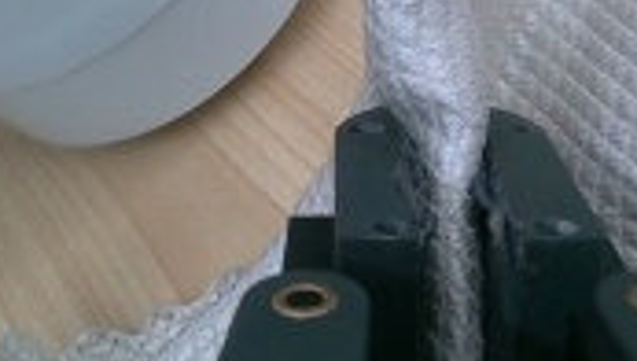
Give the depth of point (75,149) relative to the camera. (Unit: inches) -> 6.4 inches
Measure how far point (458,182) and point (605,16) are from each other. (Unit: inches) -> 1.2 inches
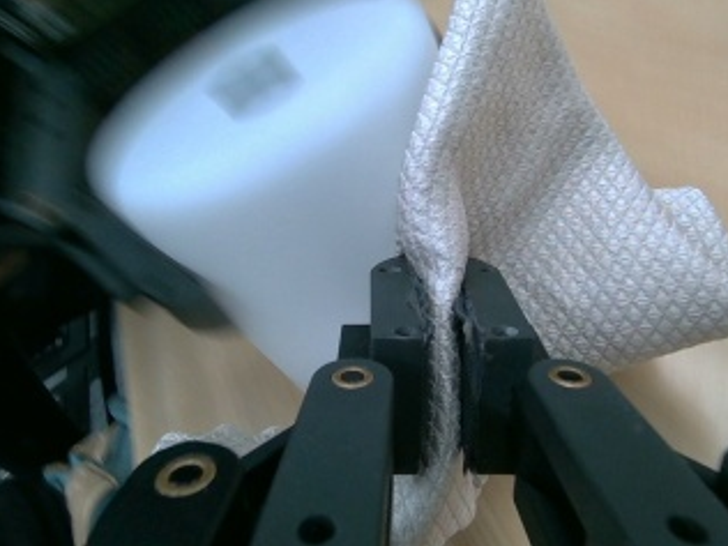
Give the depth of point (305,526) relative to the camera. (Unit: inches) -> 1.9 inches
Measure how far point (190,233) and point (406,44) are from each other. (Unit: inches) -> 2.5 inches
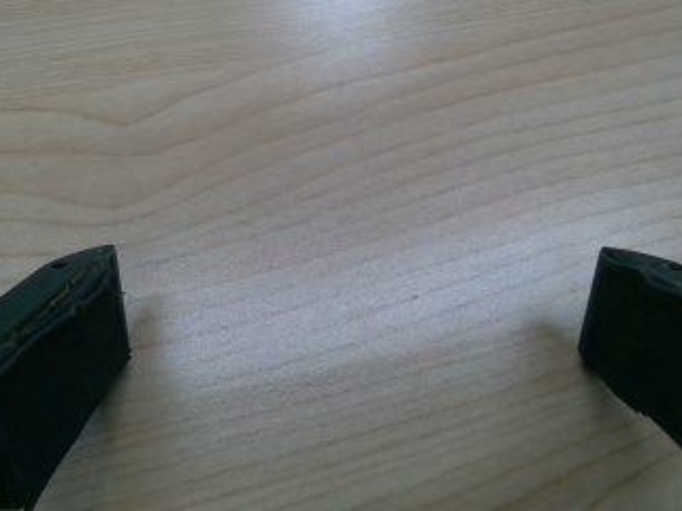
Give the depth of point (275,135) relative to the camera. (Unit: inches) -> 4.6 inches
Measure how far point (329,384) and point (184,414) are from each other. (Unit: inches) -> 1.2 inches
